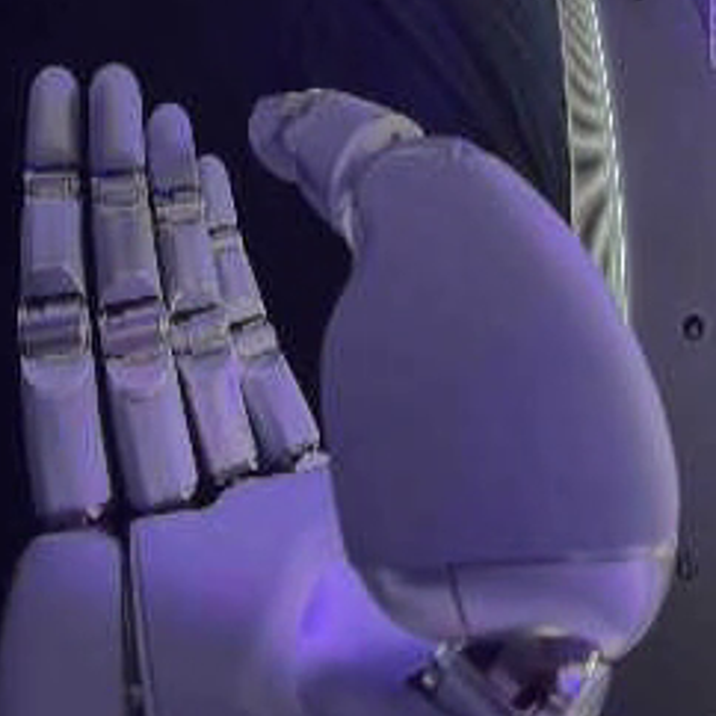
- range to the surface at (640, 173): 1.53 m.
- the surface at (637, 146) camera depth: 1.55 m.
- sensor-to-surface at (643, 146) distance: 1.52 m.
- the surface at (661, 54) depth value: 1.45 m.
- depth to the surface at (622, 149): 1.60 m.
